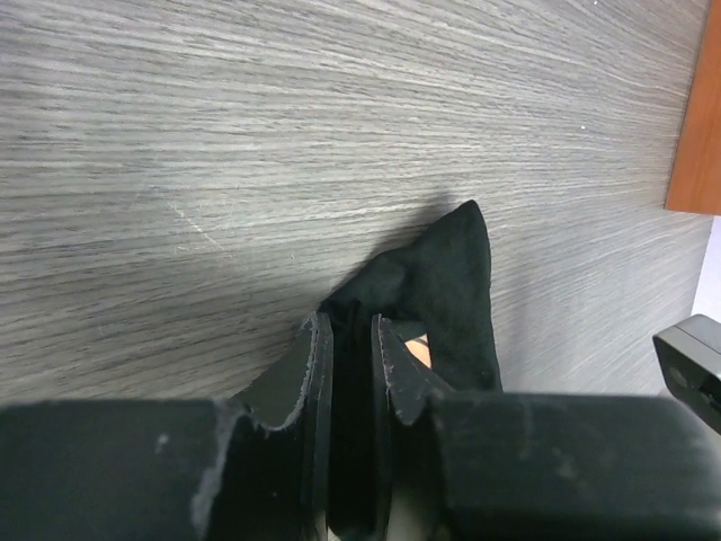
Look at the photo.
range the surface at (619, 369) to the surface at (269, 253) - 0.400 m
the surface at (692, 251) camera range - 0.508 m
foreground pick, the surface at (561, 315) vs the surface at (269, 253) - the surface at (269, 253)
